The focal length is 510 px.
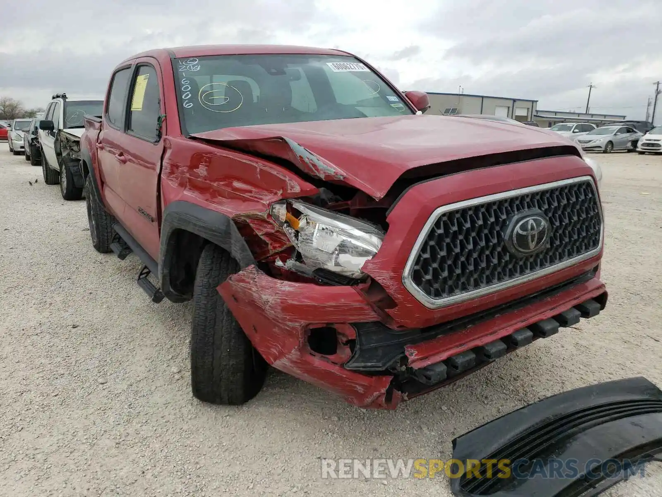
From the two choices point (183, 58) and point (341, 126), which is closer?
point (341, 126)

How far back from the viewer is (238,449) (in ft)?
7.76

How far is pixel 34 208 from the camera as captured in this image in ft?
27.6

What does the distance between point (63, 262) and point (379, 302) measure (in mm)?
4569

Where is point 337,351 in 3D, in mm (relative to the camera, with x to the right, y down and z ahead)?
(25, 403, 2008)

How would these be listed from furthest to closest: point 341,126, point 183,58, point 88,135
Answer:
point 88,135 → point 183,58 → point 341,126

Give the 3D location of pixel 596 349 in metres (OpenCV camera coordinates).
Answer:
(1.69, 0.64, 3.26)

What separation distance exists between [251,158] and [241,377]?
1.09m

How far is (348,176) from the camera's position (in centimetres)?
192

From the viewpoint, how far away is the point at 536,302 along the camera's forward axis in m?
2.27

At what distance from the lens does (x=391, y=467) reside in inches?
88.6

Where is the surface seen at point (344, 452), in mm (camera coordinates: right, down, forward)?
(63, 931, 2348)

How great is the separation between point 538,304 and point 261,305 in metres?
1.21

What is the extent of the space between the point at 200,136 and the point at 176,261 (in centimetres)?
69

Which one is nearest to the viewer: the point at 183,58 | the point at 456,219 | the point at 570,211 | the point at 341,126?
the point at 456,219

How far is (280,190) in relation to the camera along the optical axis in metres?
2.03

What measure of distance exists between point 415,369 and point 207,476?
1.04 metres

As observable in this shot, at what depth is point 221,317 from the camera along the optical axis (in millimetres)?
2430

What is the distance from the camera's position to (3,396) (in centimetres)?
280

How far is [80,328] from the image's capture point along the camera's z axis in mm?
3678

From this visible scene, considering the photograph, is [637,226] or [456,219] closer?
[456,219]

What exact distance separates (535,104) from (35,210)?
57750 millimetres

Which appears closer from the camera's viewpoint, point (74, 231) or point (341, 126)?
point (341, 126)
